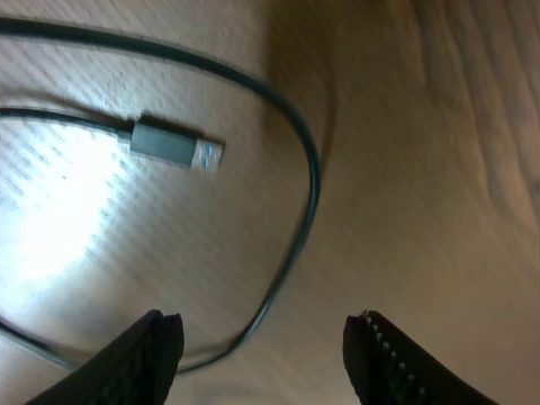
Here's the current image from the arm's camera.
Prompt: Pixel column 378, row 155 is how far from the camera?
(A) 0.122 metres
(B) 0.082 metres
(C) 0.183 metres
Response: (C) 0.183 metres

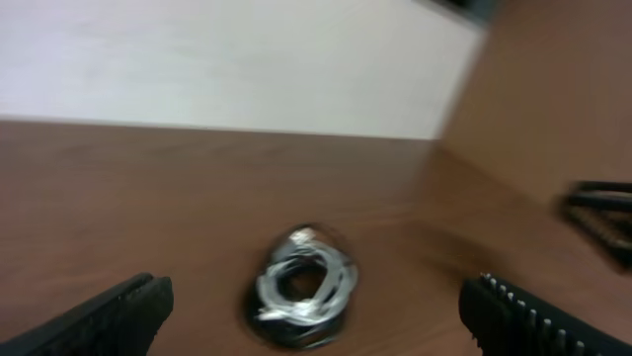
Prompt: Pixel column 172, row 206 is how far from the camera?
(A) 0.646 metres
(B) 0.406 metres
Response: (B) 0.406 metres

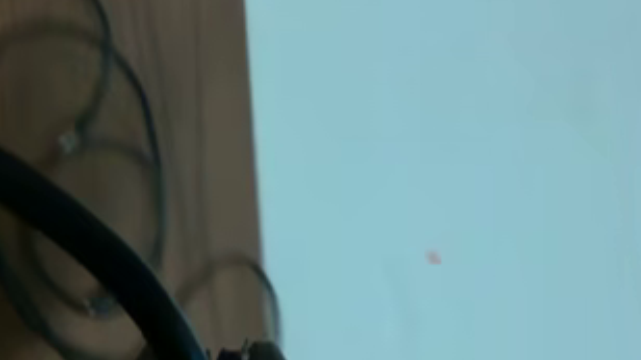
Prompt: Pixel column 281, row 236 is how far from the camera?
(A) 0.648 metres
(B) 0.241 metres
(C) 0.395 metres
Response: (A) 0.648 metres

